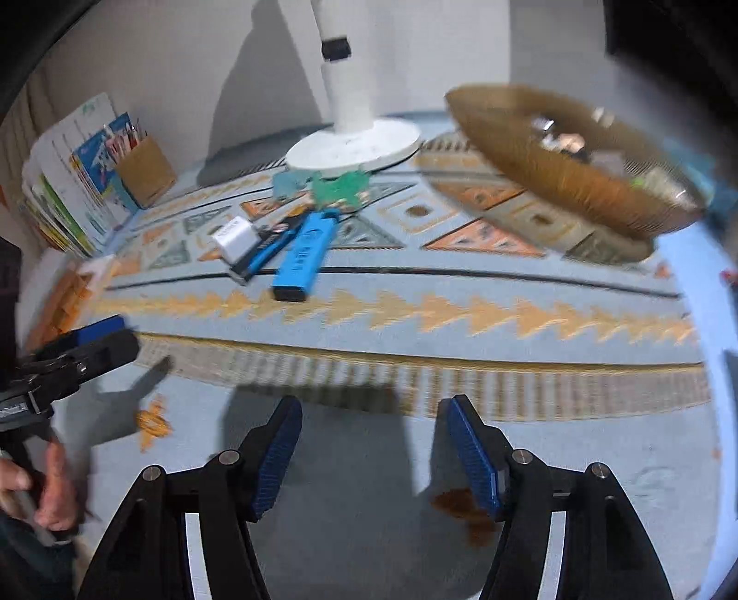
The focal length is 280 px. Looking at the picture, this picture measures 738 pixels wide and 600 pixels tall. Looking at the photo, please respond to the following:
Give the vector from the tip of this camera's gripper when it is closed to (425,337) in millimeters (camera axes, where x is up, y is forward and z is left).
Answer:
(31, 16, -26)

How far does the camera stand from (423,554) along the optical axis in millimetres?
89

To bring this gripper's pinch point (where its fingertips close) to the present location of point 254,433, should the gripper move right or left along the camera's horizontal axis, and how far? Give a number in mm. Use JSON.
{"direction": "left", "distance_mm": 42}

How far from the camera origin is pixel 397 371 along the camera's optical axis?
0.138 meters

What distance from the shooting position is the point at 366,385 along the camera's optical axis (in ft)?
0.448

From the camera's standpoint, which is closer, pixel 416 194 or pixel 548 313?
pixel 548 313

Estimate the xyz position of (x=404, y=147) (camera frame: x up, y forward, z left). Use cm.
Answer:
(18.0, 24.2, -3.2)

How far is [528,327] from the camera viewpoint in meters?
0.138

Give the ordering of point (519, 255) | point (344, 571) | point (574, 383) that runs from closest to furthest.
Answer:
1. point (344, 571)
2. point (574, 383)
3. point (519, 255)

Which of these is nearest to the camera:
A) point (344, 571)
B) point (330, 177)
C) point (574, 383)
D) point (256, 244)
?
point (344, 571)

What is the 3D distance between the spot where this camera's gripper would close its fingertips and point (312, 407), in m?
0.031

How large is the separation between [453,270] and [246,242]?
15.2cm

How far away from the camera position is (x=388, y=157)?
0.238 m

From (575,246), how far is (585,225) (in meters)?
0.038

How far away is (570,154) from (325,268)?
0.890 ft

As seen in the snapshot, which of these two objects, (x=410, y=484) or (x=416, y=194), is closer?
(x=410, y=484)

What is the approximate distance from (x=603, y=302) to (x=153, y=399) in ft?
1.004

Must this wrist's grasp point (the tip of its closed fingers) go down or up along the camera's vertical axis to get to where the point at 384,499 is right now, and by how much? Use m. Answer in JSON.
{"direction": "down", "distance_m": 0.037}

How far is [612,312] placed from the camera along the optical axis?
131 millimetres

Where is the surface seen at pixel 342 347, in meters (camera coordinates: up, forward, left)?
(-0.011, 0.150, 0.016)

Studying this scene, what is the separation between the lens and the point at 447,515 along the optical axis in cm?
9.7

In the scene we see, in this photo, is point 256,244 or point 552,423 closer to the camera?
point 552,423

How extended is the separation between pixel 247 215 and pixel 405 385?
22.7cm

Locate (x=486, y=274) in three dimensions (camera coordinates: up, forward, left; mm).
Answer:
(32, 162, -70)

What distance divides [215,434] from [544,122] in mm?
448

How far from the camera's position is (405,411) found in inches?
4.98

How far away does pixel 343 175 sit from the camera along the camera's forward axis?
0.679 feet
